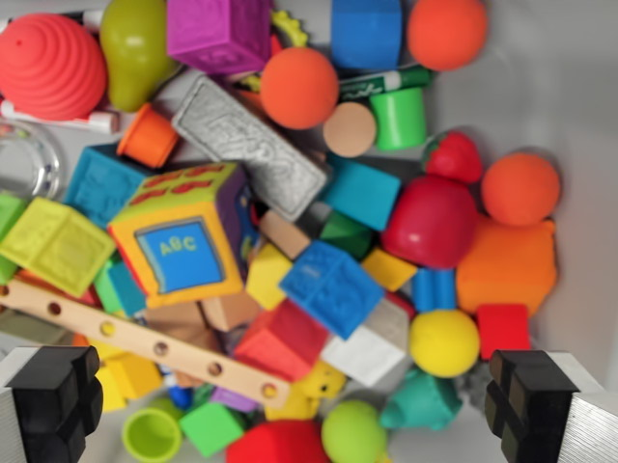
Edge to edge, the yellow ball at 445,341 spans 2.4 inches.
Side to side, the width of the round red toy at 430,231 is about 2.6 inches.
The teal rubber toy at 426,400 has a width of 2.3 inches.
